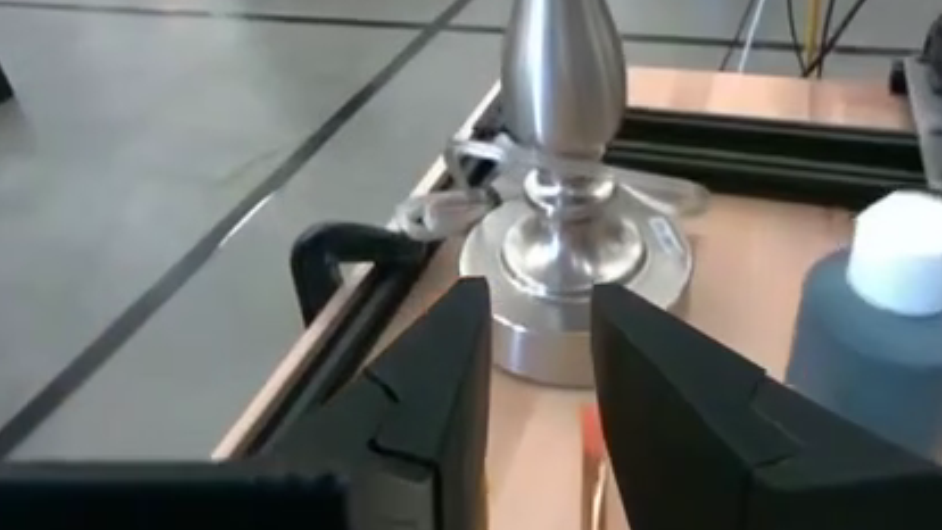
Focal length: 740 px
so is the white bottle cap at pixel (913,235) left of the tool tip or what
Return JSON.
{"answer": false}
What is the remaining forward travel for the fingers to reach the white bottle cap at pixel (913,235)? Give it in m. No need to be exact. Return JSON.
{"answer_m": 0.08}
